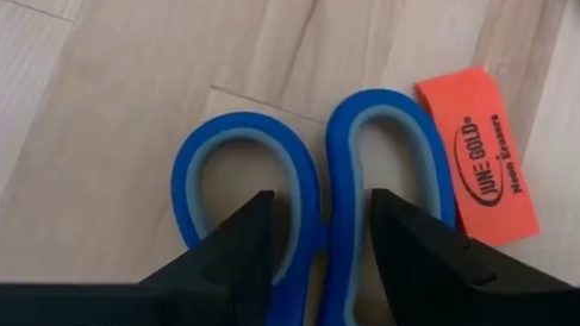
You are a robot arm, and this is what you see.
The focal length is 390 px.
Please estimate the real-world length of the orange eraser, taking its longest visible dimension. 4.8 cm
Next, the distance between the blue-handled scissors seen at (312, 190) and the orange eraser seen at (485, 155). 5.0 cm
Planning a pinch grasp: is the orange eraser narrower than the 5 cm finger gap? yes
